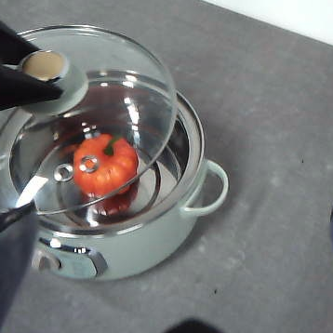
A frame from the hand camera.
- Along the approach direction, how far must the gripper still advance to reach the pumpkin at (105, 166)?
- 331 millimetres
- To grab the pumpkin at (105, 166), do I steer left or right?
- left
